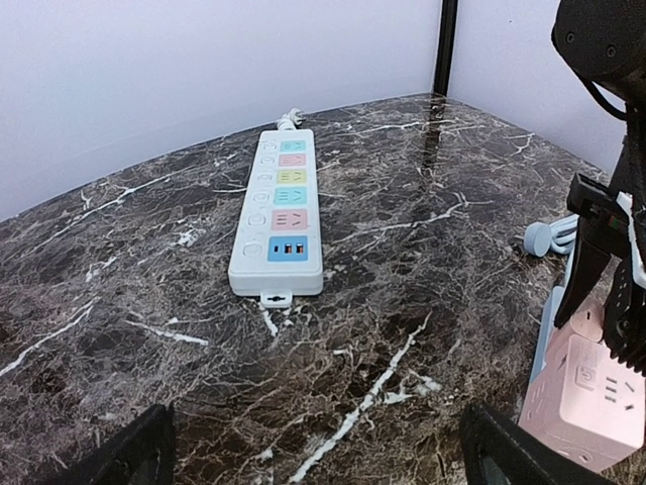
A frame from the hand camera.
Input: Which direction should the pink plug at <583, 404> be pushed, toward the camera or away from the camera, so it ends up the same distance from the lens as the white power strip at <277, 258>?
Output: away from the camera
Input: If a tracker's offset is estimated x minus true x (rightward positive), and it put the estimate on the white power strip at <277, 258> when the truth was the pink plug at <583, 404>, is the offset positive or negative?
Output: negative
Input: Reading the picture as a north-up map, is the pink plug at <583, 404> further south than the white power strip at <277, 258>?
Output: yes
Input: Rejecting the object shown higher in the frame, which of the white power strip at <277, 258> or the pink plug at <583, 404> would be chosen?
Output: the pink plug
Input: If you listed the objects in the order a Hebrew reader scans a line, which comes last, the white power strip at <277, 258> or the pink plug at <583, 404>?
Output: the white power strip
